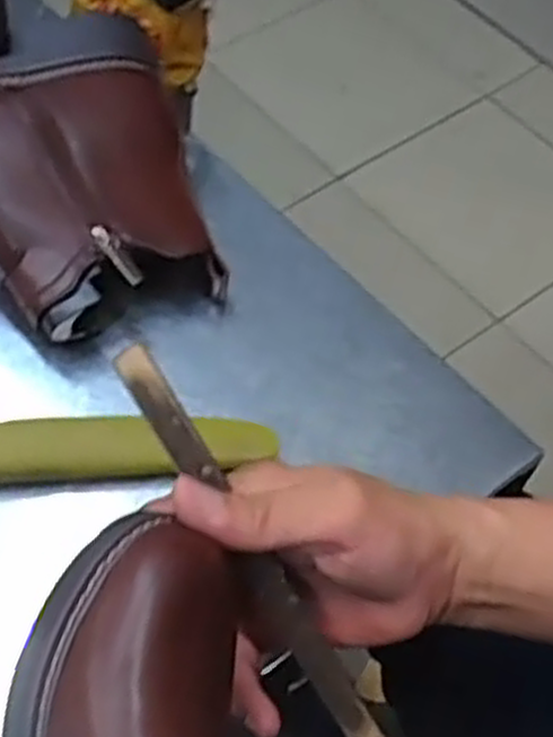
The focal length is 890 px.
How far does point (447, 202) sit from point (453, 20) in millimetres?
493

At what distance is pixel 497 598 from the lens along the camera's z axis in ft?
1.219

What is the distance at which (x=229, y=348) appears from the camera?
1.682 ft

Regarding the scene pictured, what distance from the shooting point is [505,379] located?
5.133 ft

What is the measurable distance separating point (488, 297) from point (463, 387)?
1.154m

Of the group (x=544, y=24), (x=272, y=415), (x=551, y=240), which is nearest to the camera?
(x=272, y=415)

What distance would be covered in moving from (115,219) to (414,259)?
3.926 ft

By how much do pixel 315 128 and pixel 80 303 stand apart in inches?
53.53

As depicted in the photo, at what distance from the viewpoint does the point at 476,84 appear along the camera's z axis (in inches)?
76.01

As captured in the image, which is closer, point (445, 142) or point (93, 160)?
point (93, 160)

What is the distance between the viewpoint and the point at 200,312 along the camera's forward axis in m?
0.524

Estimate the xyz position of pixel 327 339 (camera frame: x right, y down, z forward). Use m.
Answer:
(0.028, -0.014, 0.522)

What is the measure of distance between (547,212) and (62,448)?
1.449m

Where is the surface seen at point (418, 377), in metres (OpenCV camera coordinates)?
(0.077, 0.007, 0.513)

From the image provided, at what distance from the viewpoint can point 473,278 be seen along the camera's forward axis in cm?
164.4

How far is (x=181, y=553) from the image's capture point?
0.310 metres

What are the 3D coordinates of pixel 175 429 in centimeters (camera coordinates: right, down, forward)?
(-3.8, 2.3, 33.6)

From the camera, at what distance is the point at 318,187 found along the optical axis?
1.733m

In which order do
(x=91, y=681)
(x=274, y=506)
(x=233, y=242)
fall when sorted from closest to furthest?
(x=91, y=681) < (x=274, y=506) < (x=233, y=242)

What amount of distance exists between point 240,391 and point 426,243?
1222 millimetres

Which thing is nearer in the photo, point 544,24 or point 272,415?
point 272,415

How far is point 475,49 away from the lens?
197.5 centimetres

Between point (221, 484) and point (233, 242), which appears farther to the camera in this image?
point (233, 242)
